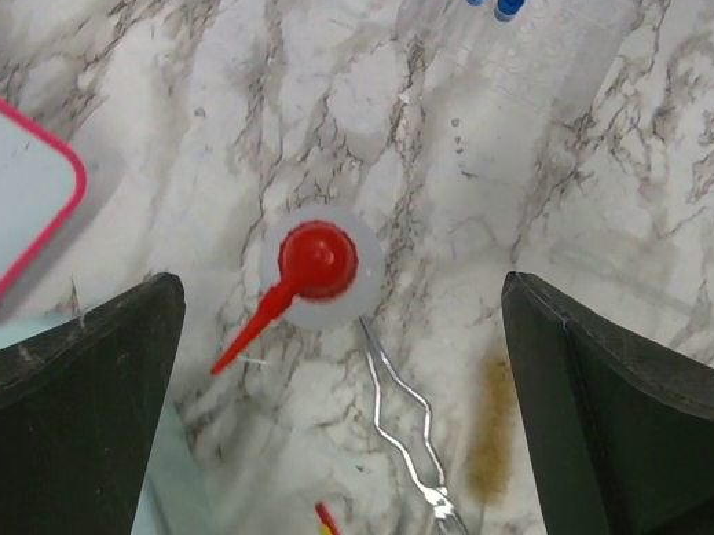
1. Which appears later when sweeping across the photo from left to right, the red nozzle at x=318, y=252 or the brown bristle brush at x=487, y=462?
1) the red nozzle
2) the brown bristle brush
2) the brown bristle brush
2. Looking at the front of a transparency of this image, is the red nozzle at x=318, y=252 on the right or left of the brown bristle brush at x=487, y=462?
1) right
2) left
2) left
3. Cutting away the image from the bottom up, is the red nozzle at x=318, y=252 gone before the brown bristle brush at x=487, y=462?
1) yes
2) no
2) no
